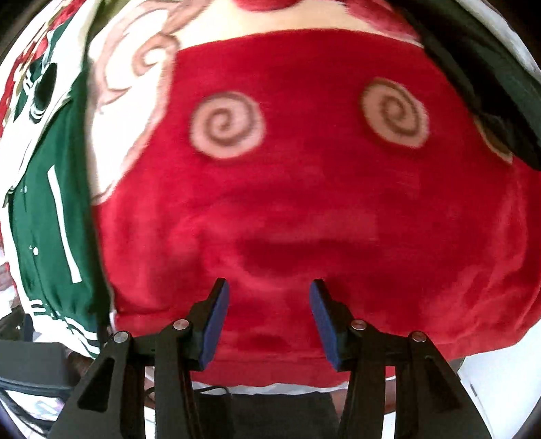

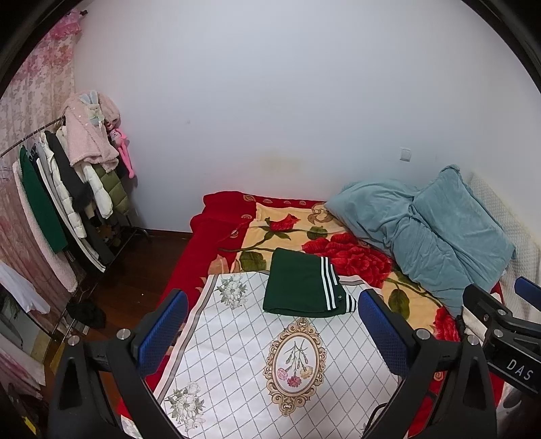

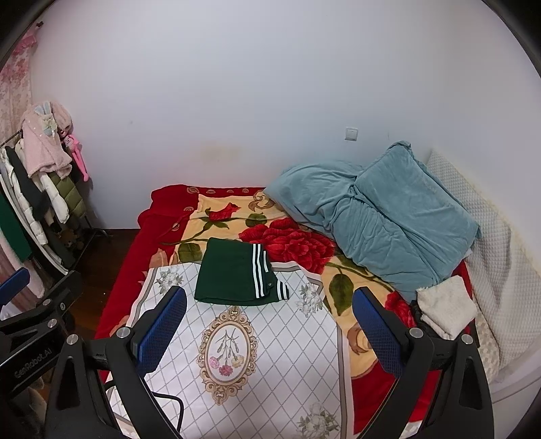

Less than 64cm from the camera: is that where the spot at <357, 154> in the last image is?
No
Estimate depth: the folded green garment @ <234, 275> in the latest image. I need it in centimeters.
80cm or so.
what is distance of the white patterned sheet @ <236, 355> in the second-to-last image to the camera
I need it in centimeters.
I'd say 62cm.
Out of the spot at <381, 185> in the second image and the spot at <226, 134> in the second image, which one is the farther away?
The more distant is the spot at <226, 134> in the second image.
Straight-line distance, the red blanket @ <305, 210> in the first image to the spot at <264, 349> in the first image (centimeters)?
About 9cm, straight-line.
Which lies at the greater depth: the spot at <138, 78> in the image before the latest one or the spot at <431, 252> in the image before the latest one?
The spot at <138, 78> in the image before the latest one lies farther out.
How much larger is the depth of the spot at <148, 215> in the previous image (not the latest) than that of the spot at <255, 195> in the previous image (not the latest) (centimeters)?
23cm behind.
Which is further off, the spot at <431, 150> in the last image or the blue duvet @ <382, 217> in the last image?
I think the spot at <431, 150> in the last image.
